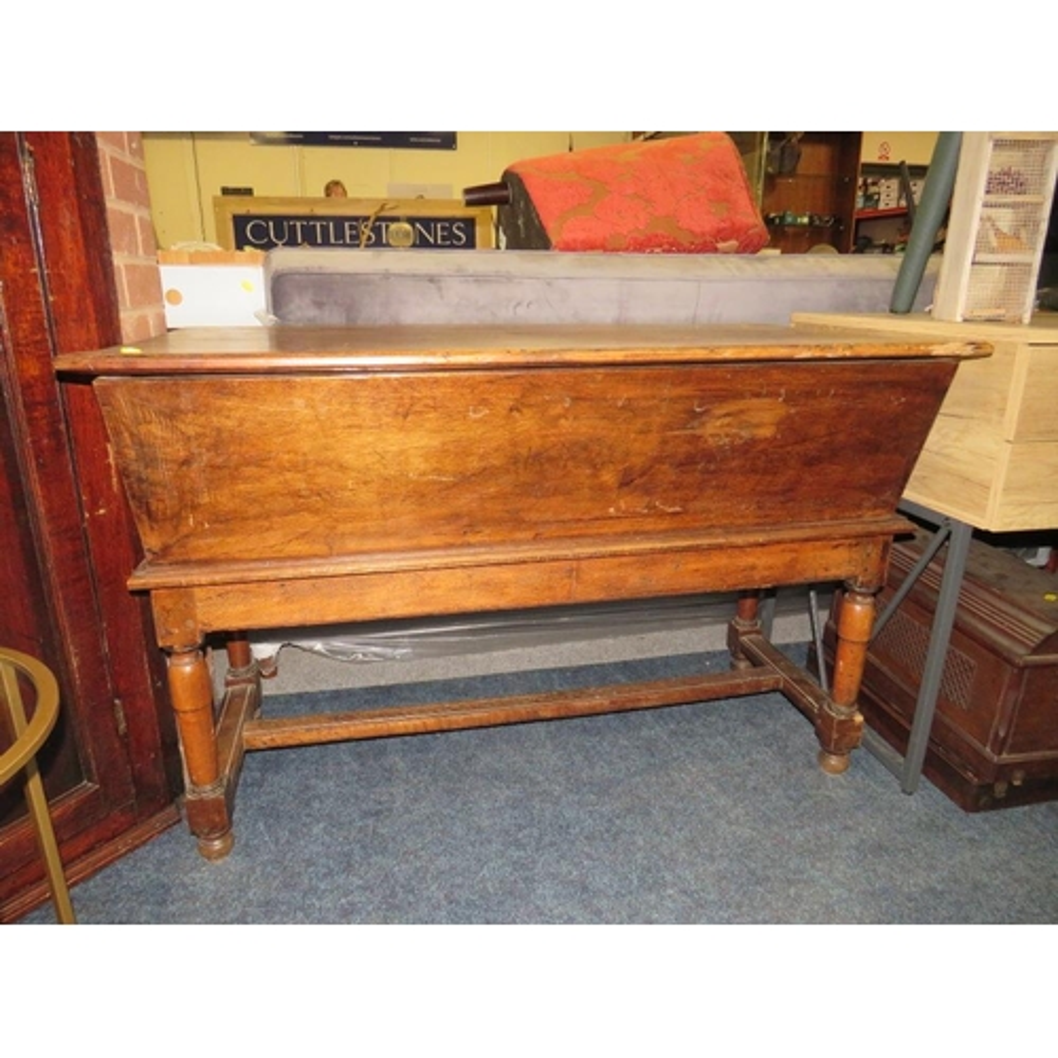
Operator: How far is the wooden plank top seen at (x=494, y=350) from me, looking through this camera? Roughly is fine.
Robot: Approx. 5 feet.
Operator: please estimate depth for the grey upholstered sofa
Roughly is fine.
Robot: Approx. 7 feet.
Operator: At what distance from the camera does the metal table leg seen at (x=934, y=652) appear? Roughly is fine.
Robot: Approx. 6 feet.
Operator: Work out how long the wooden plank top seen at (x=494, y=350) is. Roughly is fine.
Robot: Approx. 5 feet.
